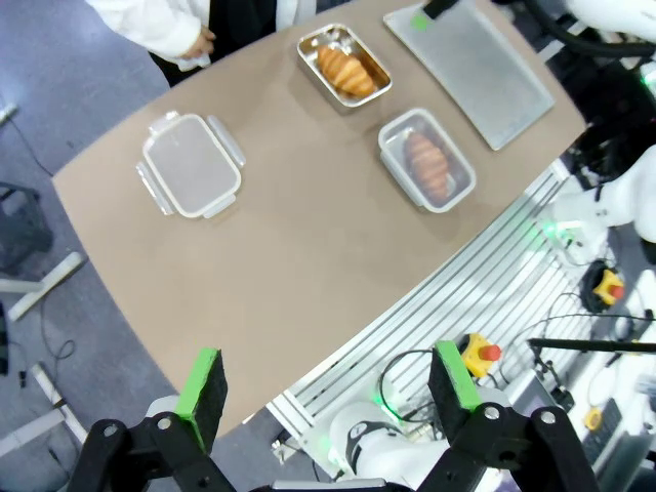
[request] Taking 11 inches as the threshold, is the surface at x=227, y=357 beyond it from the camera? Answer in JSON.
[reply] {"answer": true}
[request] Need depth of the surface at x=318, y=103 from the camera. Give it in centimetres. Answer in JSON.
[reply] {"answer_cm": 69.9}
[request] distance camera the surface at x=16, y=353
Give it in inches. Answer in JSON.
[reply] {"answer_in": 49.7}
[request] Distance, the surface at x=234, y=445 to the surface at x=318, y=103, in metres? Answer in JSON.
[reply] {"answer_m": 1.349}
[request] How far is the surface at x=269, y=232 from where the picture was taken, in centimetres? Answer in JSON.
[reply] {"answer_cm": 65.2}
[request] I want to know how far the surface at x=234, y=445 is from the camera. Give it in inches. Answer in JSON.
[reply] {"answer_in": 54.2}
